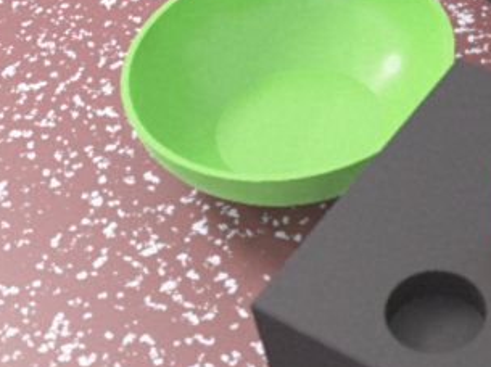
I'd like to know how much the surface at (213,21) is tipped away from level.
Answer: Approx. 61°.
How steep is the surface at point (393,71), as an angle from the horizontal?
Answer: Approx. 38°.
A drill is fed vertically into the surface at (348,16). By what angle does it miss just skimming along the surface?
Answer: Approx. 41°.
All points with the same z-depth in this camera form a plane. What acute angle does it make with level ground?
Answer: Approx. 43°.
